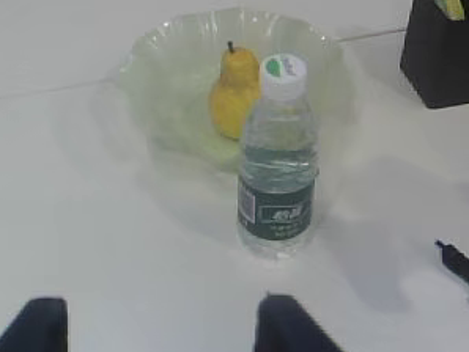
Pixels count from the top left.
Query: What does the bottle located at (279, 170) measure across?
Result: ~2.1 in
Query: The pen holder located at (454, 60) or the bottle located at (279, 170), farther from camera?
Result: The pen holder
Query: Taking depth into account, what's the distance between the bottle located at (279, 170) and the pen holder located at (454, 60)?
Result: ~9.9 in
